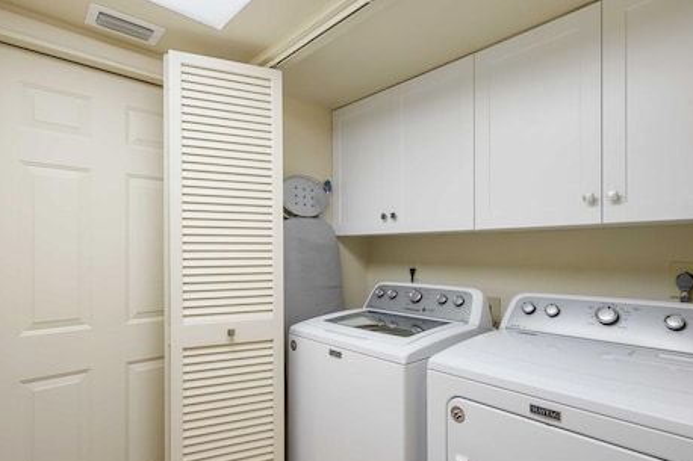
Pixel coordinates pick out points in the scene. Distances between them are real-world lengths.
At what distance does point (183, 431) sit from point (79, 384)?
1.58ft

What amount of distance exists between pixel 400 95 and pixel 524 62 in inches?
24.6

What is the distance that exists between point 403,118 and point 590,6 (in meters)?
0.85

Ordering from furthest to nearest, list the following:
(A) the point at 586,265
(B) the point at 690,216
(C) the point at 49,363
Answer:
(A) the point at 586,265, (C) the point at 49,363, (B) the point at 690,216

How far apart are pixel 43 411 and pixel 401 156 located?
6.29 feet

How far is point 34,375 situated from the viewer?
147cm

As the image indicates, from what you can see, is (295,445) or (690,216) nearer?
(690,216)

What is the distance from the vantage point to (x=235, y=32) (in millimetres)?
1663

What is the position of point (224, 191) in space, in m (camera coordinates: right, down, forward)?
(-0.52, -0.16, 1.69)

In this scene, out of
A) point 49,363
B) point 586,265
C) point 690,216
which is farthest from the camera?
point 586,265

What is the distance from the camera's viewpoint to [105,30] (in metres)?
1.60

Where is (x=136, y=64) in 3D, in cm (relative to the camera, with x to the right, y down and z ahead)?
(-91, -71, 174)

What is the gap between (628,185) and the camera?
1400 mm

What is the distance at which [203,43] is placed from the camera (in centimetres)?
173

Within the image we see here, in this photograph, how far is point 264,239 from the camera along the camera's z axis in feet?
5.82

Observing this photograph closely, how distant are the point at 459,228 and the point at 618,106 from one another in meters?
0.70

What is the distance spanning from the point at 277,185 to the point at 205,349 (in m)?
0.77

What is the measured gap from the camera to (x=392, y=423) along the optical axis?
1.41 metres

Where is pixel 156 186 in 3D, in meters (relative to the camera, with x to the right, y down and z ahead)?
(-0.87, -0.20, 1.82)

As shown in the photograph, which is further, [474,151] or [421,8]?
[474,151]

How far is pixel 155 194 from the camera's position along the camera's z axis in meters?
1.81

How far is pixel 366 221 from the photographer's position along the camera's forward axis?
7.35 feet
